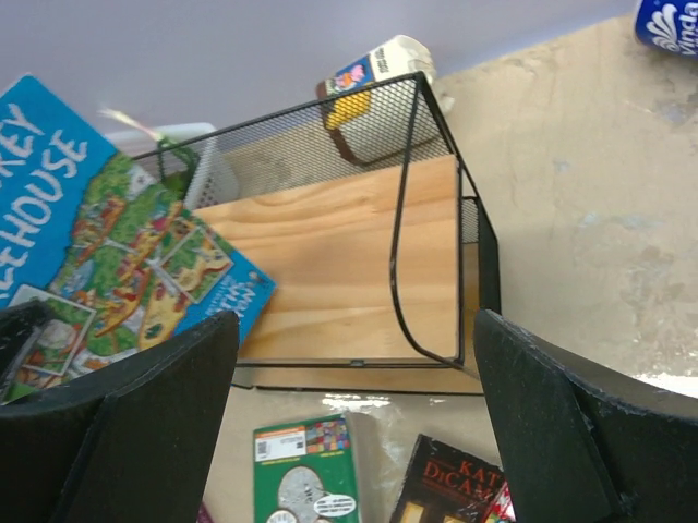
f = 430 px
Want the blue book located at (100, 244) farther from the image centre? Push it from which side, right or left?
Right.
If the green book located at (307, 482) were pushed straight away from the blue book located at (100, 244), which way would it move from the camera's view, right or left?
Right.
